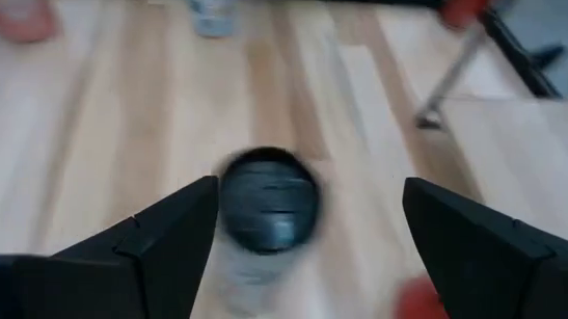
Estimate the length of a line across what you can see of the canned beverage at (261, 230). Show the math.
Physical size ≈ 4.0 cm
Edges: (221, 230), (313, 232)
Size in the image = √((313 − 221)² + (232 − 230)²) = 92 px
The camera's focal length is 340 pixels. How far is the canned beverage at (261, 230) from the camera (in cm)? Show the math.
Depth = focal length × physical size ÷ size in the image = 340 × 4.0 ÷ 92 = 14.8 cm
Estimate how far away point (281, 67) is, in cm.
42.9
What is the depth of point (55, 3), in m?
0.432
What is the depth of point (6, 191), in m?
0.290
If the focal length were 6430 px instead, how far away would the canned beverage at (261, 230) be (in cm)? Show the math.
Depth = focal length × physical size ÷ size in the image = 6430 × 4.0 ÷ 92 = 279.6 cm
